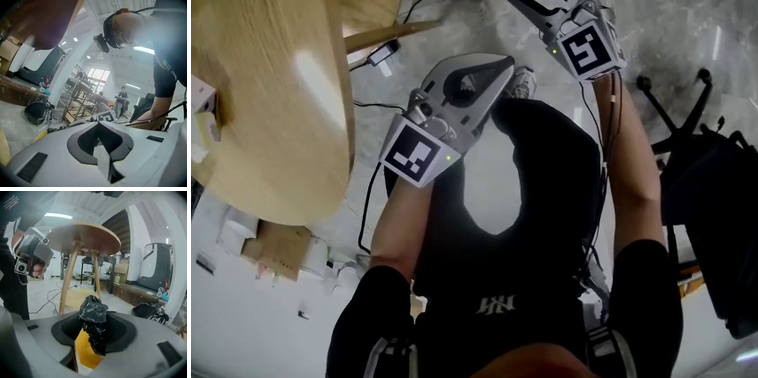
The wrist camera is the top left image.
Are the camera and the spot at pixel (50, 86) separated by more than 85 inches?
Nope.
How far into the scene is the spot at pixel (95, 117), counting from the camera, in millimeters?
195 millimeters.
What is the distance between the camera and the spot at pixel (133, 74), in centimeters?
280.6 centimeters.
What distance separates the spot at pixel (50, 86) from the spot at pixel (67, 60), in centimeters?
61.5 centimeters.
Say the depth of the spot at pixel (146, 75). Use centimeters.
224.8 centimeters.
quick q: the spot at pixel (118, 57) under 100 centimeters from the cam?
Nope.
